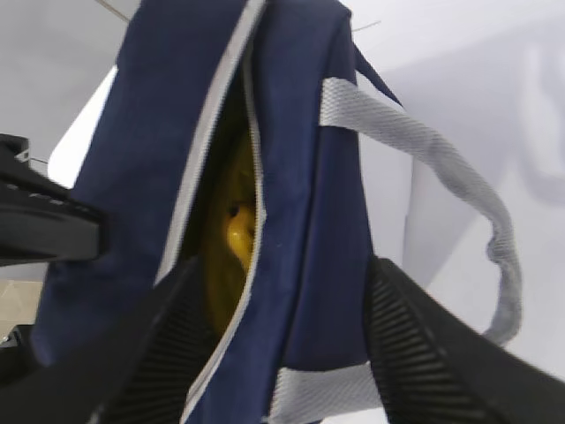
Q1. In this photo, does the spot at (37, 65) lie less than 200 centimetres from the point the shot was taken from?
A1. Yes.

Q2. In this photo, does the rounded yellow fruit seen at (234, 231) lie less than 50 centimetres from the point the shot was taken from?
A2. Yes.

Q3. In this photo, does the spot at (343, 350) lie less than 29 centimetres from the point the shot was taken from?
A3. Yes.

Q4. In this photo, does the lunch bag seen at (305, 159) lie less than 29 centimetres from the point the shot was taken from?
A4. Yes.

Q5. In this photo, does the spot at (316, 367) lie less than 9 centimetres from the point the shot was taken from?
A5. No.

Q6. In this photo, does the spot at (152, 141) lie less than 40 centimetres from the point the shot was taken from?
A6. Yes.

